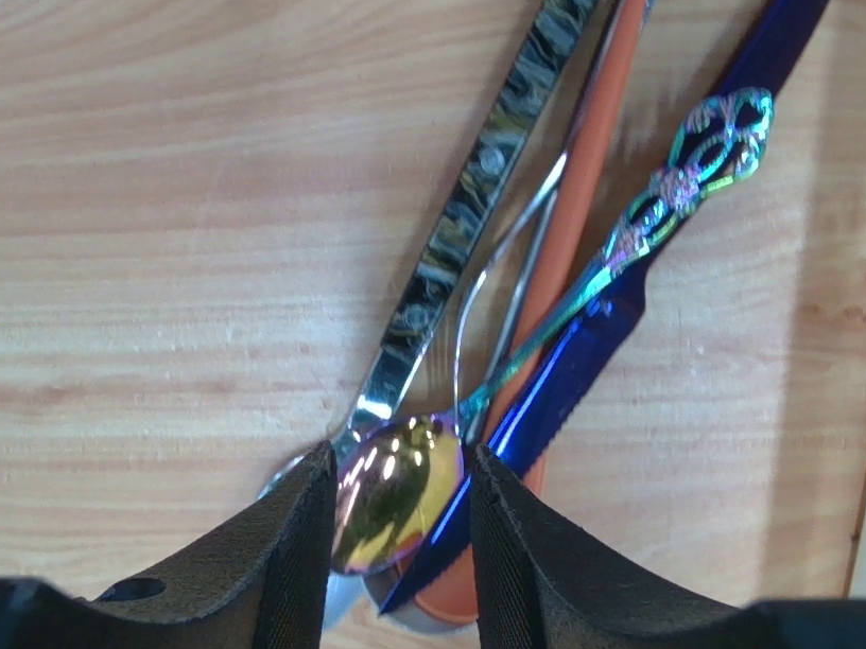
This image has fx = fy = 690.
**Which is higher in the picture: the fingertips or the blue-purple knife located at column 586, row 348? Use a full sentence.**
The blue-purple knife located at column 586, row 348 is higher in the picture.

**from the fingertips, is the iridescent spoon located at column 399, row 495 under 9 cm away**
Yep

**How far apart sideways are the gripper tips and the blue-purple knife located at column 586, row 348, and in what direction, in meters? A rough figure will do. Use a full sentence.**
The sideways correction needed to align the end effector with the blue-purple knife located at column 586, row 348 is 0.05 m right.

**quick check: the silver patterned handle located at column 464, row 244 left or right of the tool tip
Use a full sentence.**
To center on the silver patterned handle located at column 464, row 244, the arm must translate right.

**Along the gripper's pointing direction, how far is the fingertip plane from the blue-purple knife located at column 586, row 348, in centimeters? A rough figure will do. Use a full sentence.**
Measured along the approach axis, the fingertips are short of the blue-purple knife located at column 586, row 348 by 5 cm.

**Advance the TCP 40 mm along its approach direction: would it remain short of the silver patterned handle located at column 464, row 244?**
Yep

